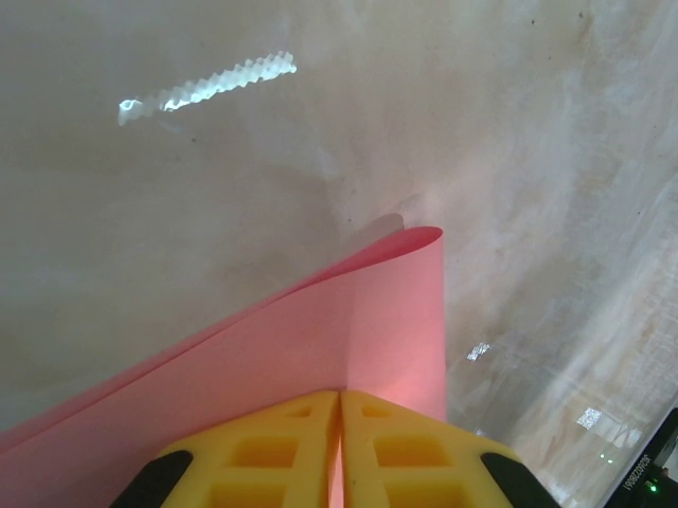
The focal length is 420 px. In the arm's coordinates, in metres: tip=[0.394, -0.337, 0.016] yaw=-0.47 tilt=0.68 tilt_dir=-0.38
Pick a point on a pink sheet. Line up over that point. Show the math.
Pink sheet: at (361, 327)
Going straight down, the gripper lands at: (335, 409)
Error right in the picture ≈ 0.005 m
Error up in the picture ≈ 0.021 m
Picture right, in the arm's axes = (cos(yaw), sin(yaw)) = (cos(-0.47), sin(-0.47)) = (0.892, -0.453)
Picture up, in the arm's axes = (-sin(yaw), cos(yaw)) = (0.453, 0.892)
Move = error right * picture right + error up * picture up = 0.005 * (0.892, -0.453) + 0.021 * (0.453, 0.892) = (0.014, 0.016) m
Target = tip + move = (0.394, -0.337) + (0.014, 0.016) = (0.408, -0.321) m
Distance to move = sqrt(0.014^2 + 0.016^2) = 0.021 m
Lined up before moving (within 0.02 m)? 0.021 >= 0.02, so no
